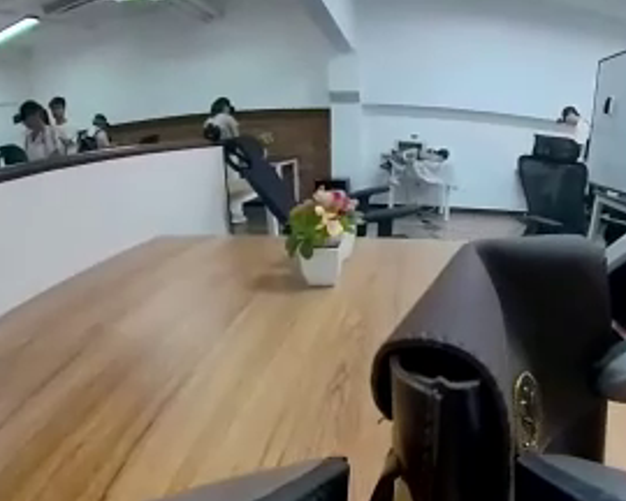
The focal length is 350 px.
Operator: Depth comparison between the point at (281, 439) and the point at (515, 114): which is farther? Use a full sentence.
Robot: Looking at the point at (281, 439) and the point at (515, 114), the one further back is the point at (515, 114).
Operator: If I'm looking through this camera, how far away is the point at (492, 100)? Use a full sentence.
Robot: The camera sees the point at (492, 100) at a depth of 3995 mm.
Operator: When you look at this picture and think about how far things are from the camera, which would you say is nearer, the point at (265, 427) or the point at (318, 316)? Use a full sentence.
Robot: Of the point at (318, 316) and the point at (265, 427), the one nearer the lens is the point at (265, 427).
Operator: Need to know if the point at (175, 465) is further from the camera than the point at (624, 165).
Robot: No
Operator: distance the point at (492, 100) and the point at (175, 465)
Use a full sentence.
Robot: From the point at (492, 100) to the point at (175, 465) it is 4913 mm.
